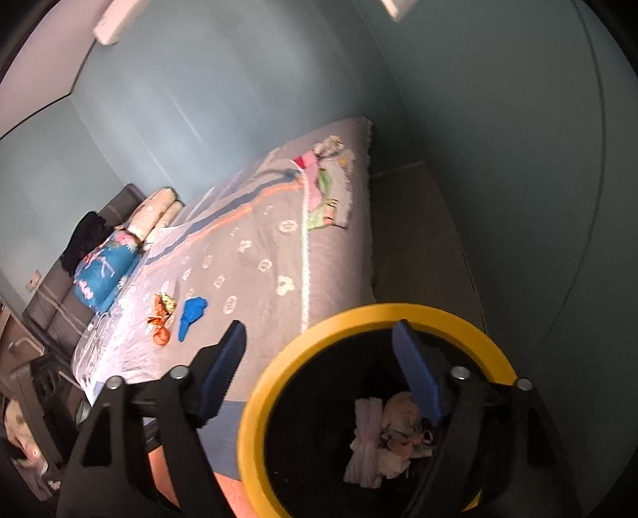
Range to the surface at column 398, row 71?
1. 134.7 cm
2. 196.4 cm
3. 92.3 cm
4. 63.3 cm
3
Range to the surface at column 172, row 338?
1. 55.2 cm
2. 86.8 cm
1
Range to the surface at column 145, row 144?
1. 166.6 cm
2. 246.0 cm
1
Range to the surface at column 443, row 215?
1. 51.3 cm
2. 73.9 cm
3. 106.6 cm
3
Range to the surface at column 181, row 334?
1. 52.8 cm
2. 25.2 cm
1
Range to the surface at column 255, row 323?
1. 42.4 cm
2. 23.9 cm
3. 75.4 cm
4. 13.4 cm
1
